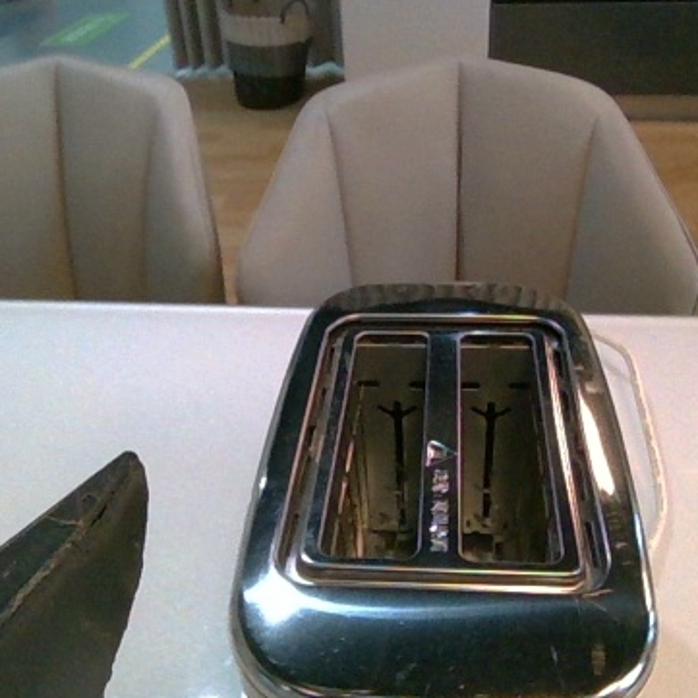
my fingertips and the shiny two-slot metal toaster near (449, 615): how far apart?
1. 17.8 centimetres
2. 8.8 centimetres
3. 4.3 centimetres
1

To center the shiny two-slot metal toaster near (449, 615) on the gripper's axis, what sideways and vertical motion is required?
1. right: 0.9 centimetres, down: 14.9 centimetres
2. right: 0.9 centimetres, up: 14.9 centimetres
1

